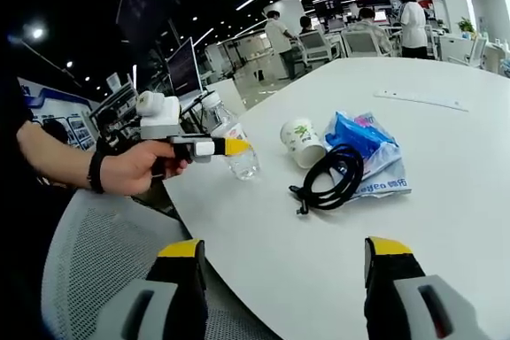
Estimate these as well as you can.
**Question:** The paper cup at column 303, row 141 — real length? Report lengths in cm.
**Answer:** It's 9.2 centimeters long.

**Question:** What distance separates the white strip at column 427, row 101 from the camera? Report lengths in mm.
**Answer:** Roughly 372 millimeters.

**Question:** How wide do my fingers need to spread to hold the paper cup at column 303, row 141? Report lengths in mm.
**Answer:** 59 millimeters wide.

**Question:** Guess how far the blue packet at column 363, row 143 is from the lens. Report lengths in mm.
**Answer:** Approximately 276 millimeters.

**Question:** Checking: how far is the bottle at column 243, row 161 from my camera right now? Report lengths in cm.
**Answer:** 31.8 centimeters.

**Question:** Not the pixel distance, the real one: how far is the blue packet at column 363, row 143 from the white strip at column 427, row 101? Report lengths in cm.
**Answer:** Straight line: 30.7 centimeters.

